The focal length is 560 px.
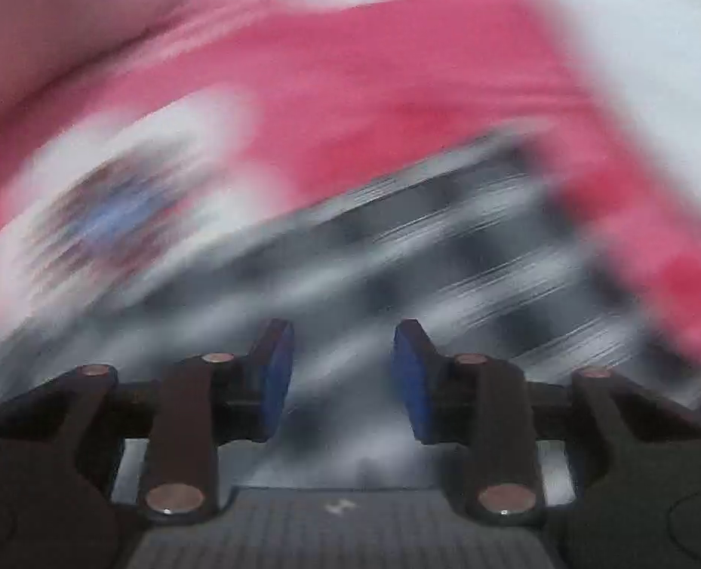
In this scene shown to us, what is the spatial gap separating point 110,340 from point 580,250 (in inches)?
11.11

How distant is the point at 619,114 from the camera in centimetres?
34.8

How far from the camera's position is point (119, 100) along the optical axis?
0.47 m

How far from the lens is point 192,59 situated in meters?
0.49

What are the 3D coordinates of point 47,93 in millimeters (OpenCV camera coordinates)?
(-286, -172, 453)

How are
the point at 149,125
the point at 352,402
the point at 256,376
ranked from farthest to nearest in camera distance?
the point at 149,125
the point at 352,402
the point at 256,376

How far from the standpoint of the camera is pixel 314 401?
277mm

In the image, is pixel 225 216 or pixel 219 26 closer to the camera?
pixel 225 216

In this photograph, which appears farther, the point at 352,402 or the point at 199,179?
the point at 199,179

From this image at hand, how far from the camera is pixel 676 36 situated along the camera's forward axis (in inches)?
13.79

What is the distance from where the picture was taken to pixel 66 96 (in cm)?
48.3

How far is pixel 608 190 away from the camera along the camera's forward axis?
0.33 m

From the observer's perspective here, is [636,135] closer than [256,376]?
No

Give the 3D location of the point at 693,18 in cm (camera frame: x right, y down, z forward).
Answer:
(28.0, -20.7, 35.8)

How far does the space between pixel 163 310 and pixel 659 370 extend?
0.28 metres

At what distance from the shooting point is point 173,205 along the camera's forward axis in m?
0.39

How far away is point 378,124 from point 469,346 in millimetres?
192

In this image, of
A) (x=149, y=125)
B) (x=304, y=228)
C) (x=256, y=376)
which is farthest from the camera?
(x=149, y=125)

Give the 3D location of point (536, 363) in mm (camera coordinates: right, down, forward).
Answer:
(92, 40, 268)

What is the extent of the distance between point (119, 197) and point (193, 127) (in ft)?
0.28

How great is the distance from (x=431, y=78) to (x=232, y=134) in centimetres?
16.2

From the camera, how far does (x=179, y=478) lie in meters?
0.07

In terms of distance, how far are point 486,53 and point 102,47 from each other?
33.9 centimetres
